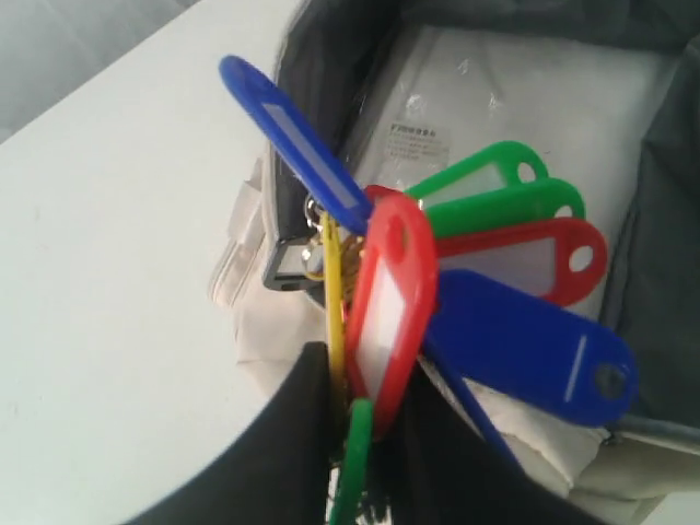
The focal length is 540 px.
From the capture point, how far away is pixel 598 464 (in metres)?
0.297

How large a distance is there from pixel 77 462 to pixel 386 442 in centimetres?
52.6

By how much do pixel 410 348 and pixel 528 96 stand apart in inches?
13.90

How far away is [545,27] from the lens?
36.3 cm

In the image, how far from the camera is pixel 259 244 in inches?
14.01

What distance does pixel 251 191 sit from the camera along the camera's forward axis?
371 millimetres

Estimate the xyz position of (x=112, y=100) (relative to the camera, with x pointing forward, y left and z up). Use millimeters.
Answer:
(606, 263, 154)

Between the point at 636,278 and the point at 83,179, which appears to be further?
the point at 83,179

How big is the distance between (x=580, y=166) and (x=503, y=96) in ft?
0.247

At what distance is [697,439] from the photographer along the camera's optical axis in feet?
0.938

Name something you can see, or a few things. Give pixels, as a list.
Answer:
- key tags (481, 268)

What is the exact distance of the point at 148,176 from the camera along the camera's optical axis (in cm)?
57.0

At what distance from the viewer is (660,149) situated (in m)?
0.349

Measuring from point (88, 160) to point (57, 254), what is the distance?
0.107m

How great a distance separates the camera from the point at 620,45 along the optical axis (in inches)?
14.23

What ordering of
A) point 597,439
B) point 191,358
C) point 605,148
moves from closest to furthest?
point 597,439 < point 605,148 < point 191,358

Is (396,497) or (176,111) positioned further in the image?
(176,111)

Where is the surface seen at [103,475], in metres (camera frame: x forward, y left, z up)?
(0.505, 0.227, -0.220)
